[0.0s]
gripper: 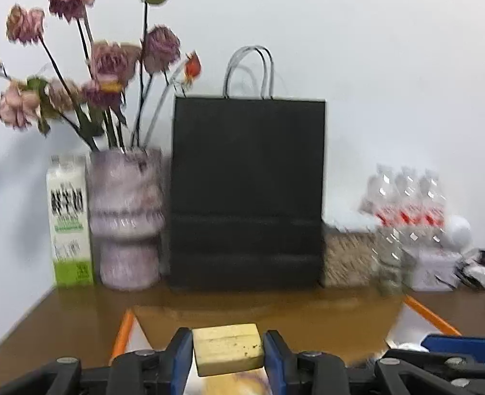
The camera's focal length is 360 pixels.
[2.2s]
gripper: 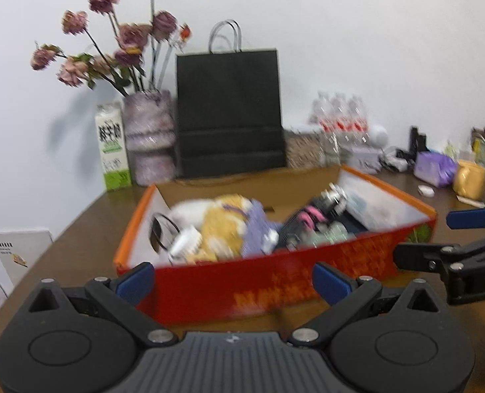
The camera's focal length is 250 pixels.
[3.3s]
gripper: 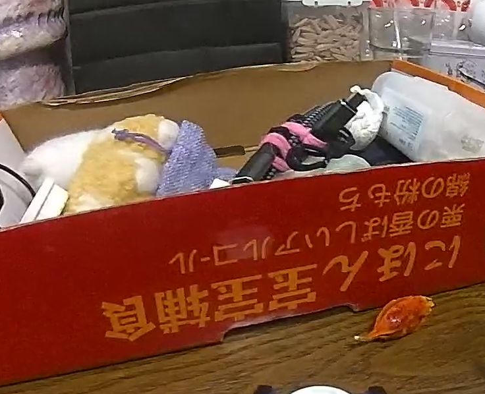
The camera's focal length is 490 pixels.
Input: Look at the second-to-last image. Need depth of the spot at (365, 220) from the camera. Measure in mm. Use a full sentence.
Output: The camera is separated from the spot at (365, 220) by 263 mm.
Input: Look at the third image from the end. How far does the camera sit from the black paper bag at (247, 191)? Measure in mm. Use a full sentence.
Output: The camera is separated from the black paper bag at (247, 191) by 579 mm.
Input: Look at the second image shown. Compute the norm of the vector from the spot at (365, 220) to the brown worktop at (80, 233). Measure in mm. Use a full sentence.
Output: The spot at (365, 220) and the brown worktop at (80, 233) are 445 mm apart.
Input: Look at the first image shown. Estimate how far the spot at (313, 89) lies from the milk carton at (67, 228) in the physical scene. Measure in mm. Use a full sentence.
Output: The spot at (313, 89) lies at a distance from the milk carton at (67, 228) of about 522 mm.
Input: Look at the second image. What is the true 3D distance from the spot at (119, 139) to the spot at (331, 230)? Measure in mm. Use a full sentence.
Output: Between the spot at (119, 139) and the spot at (331, 230), the distance is 550 mm.
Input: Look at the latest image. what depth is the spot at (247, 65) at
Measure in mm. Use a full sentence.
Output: The distance between the lens and the spot at (247, 65) is 583 mm.
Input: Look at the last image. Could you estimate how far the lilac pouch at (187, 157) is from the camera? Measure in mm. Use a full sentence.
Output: The picture puts the lilac pouch at (187, 157) at a depth of 288 mm.
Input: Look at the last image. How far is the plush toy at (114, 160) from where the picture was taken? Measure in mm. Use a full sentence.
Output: As far as I can tell, the plush toy at (114, 160) is 253 mm from the camera.
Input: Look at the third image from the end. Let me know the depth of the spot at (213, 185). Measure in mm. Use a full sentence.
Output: The camera sees the spot at (213, 185) at a depth of 575 mm.
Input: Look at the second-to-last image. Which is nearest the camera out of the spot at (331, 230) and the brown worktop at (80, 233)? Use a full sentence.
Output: Of the spot at (331, 230) and the brown worktop at (80, 233), the one in front from the camera's view is the spot at (331, 230).
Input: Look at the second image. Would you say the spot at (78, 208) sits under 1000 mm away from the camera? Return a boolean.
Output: true
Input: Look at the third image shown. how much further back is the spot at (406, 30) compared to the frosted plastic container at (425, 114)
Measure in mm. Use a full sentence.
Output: Relative to the frosted plastic container at (425, 114), the spot at (406, 30) is further back by 353 mm.
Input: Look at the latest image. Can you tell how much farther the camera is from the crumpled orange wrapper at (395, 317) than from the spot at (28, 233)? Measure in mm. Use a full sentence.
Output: Behind the spot at (28, 233), at a greater camera distance, sits the crumpled orange wrapper at (395, 317), by 35 mm.
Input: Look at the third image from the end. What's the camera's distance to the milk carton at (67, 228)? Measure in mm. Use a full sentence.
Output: The estimated depth of the milk carton at (67, 228) from the camera is 571 mm.
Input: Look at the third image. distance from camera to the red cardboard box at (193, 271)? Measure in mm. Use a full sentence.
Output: The depth of the red cardboard box at (193, 271) is 175 mm.
